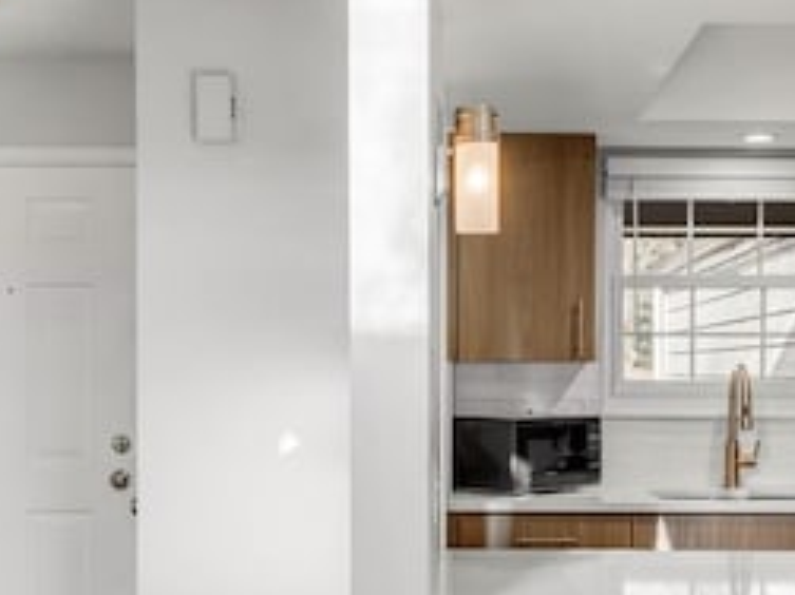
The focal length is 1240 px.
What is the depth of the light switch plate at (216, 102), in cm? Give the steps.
Edges: (212, 68), (216, 144)
Physical size ~ 20.7 cm
Size in the image = sqrt((216 - 212)**2 + (144 - 68)**2) = 76 px
Depth = focal length * physical size / size in the image = 1240 * 20.7 / 76 = 337.7 cm
